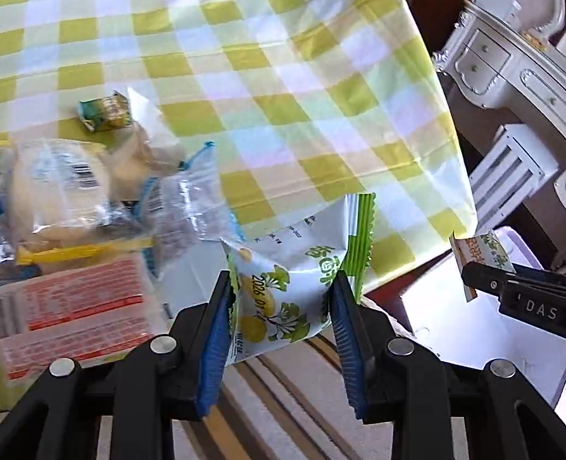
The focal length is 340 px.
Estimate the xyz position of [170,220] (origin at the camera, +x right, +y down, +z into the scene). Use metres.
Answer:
(-0.073, -0.005, 0.213)

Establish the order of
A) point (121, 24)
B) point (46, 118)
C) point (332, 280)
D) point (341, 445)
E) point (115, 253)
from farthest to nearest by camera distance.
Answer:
point (121, 24)
point (46, 118)
point (115, 253)
point (341, 445)
point (332, 280)

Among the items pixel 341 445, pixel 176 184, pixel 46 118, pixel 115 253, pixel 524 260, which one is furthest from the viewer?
pixel 524 260

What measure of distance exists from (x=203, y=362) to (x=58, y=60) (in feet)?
1.436

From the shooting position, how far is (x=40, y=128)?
264 mm

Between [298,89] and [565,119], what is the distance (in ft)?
4.092

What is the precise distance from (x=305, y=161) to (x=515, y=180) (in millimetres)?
1119

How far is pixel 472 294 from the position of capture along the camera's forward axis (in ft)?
0.728

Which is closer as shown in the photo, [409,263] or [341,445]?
[341,445]

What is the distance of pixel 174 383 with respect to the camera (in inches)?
2.73

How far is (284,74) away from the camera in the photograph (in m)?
0.433

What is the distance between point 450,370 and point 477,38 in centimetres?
159.9

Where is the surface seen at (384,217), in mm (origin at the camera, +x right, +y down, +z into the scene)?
(104, -12, 342)

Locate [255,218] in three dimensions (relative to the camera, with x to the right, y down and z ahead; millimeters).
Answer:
(-23, -10, 290)

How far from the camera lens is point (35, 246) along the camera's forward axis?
0.151 meters

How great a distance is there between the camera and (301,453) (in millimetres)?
146

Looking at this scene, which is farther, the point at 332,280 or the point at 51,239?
the point at 51,239

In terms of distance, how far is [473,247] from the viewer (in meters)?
0.240

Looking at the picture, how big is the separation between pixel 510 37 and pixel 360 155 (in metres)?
1.269

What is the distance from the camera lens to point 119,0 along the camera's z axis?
1.301ft

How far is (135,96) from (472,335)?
0.543 metres

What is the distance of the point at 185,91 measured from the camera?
1.183 ft

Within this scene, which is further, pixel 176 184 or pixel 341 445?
pixel 176 184
